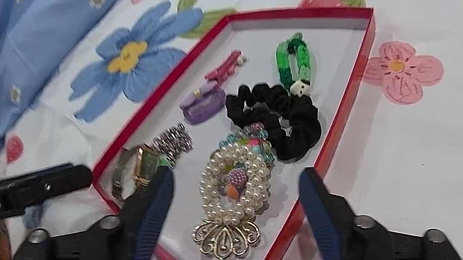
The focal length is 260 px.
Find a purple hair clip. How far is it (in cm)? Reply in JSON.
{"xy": [206, 102], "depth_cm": 27.4}
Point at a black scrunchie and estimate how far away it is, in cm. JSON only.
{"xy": [298, 109], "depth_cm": 19.9}
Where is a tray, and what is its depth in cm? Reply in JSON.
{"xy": [338, 37], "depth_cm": 26.7}
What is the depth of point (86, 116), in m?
0.36
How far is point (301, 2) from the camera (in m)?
0.34
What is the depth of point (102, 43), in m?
0.51
